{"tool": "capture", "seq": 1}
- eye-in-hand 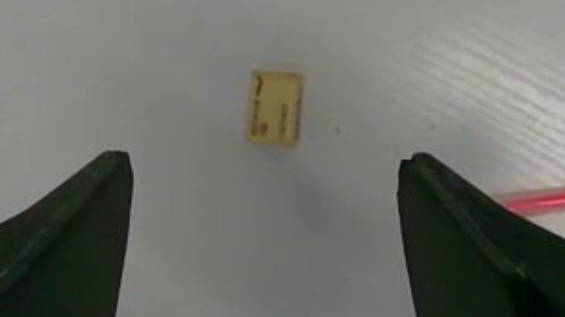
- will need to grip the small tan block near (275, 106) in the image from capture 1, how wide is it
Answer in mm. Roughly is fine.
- 22 mm.
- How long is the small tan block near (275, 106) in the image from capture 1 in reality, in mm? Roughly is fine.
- 32 mm.
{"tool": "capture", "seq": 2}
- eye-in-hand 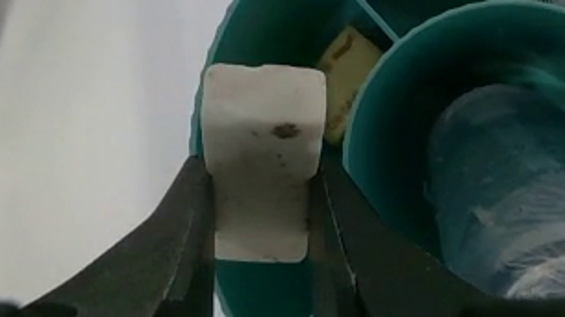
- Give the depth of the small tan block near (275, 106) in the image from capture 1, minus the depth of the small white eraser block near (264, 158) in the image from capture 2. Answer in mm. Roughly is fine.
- 193 mm.
